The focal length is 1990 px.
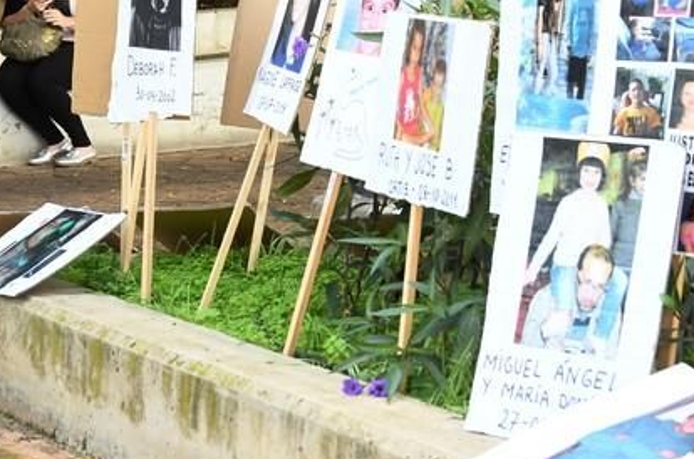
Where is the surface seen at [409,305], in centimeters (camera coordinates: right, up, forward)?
(13, -16, 406)

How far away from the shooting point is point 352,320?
4.56m

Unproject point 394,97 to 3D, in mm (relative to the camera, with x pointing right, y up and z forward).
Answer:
(100, 275, 4156)

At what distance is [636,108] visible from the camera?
3.66 metres

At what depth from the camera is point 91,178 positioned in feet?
31.4

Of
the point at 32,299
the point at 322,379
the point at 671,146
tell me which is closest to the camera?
the point at 671,146

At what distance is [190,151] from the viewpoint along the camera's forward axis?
35.3 feet

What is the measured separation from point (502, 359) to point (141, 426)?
118 centimetres

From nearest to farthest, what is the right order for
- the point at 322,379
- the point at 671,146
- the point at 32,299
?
the point at 671,146 → the point at 322,379 → the point at 32,299

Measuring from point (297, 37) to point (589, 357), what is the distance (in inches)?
63.8

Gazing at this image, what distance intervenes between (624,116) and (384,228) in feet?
4.51

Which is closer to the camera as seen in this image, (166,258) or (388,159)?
(388,159)

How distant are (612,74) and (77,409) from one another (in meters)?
1.77

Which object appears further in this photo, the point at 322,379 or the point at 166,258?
the point at 166,258

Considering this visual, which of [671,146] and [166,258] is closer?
[671,146]

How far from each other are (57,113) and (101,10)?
14.6 feet

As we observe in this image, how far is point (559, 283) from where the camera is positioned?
3.59 meters

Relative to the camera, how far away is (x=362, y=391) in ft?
13.3

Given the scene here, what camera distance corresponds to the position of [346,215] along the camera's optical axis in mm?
4974

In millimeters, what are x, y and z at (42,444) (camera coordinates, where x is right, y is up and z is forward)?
(-755, -535, 4907)

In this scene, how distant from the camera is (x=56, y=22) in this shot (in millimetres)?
9630

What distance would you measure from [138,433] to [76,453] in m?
0.33

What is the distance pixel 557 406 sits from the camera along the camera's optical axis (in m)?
3.57
